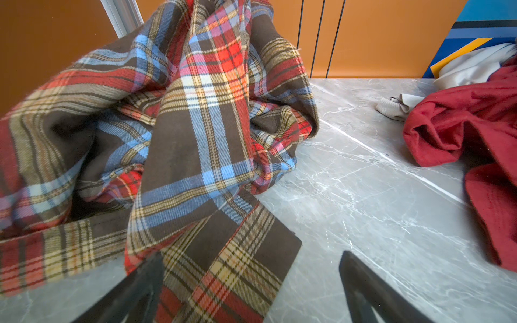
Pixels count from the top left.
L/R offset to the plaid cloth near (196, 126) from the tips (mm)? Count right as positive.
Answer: -36
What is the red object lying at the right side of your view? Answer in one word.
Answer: Cloth
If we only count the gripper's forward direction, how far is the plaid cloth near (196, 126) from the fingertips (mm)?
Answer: 56
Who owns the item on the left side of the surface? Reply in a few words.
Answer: I can't tell from the photo.
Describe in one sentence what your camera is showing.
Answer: A plaid cloth in brown, red, blue and cream is bunched up on a grey marbled surface, with a red cloth to the right, orange panels behind, and two dark, blurry gripper tips at the bottom edge.
